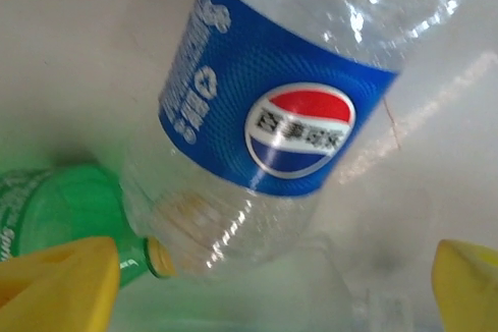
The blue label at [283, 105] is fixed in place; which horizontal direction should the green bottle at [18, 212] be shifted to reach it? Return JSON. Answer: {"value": "right"}
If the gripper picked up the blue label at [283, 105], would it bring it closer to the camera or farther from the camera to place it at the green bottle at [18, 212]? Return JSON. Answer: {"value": "farther"}
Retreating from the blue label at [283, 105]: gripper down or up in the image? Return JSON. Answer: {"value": "down"}
